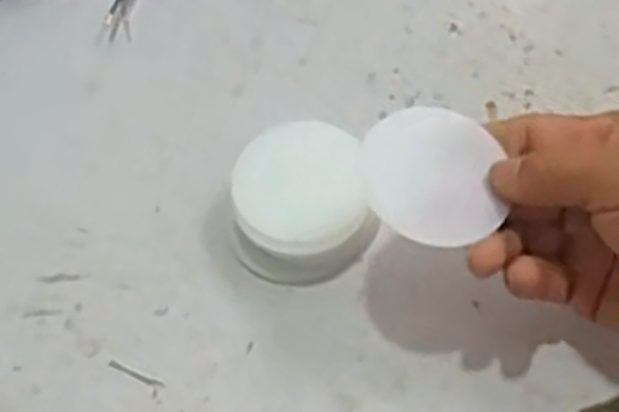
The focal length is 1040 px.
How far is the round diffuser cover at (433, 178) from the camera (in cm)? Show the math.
Opposite edges: (360, 158), (503, 158)
True span ≈ 5.3 cm
Apparent span = 503 − 360 = 143 px
Depth = focal length × true span / apparent span = 1040 × 5.3 / 143 = 38.5 cm
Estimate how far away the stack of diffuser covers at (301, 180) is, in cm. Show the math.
Opposite edges: (230, 188), (366, 188)
True span ≈ 5.8 cm
Apparent span = 366 − 230 = 136 px
Depth = focal length × true span / apparent span = 1040 × 5.8 / 136 = 44.4 cm
